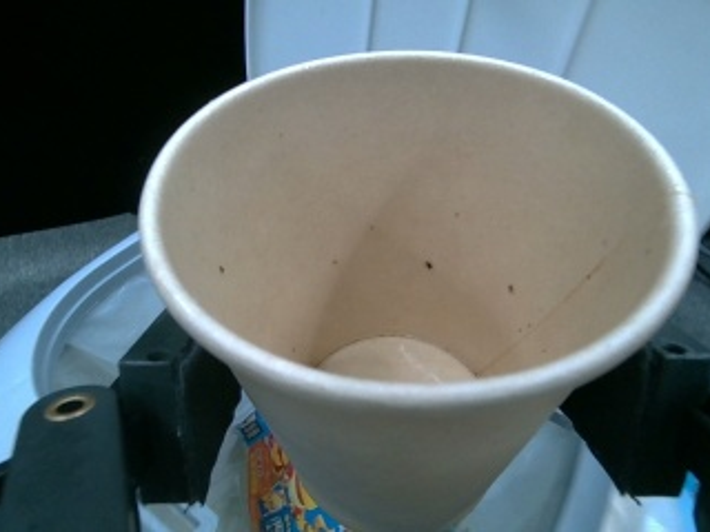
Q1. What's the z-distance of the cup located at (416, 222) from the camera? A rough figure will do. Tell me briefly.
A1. Depth: 0.12 m.

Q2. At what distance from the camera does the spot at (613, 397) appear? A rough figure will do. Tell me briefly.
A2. About 0.08 m.

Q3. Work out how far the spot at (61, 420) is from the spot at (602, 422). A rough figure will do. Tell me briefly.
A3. About 0.08 m.

